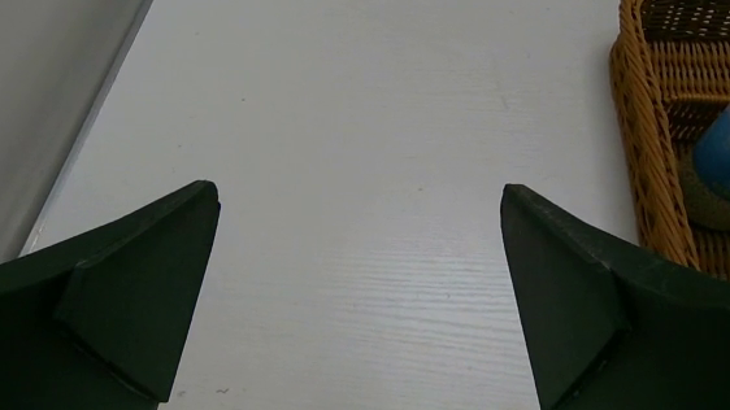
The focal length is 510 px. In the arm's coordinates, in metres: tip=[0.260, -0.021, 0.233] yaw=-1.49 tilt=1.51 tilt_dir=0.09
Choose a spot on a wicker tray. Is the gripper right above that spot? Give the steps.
Wicker tray: at (691, 40)
Where the gripper would land: (385, 362)
Offset right in the picture: about 0.274 m
Offset up in the picture: about 0.262 m
Picture right, in the arm's axes = (cos(yaw), sin(yaw)) = (cos(-1.49), sin(-1.49)) = (0.081, -0.997)
Picture up, in the arm's axes = (-sin(yaw), cos(yaw)) = (0.997, 0.081)
Move = offset right * picture right + offset up * picture up = 0.274 * (0.081, -0.997) + 0.262 * (0.997, 0.081) = (0.283, -0.252) m
Goal = tip + move = (0.260, -0.021) + (0.283, -0.252) = (0.543, -0.273) m
Distance to move = sqrt(0.283^2 + (-0.252)^2) = 0.379 m
Lined up (within 0.02 m)? 0.379 >= 0.02, so no
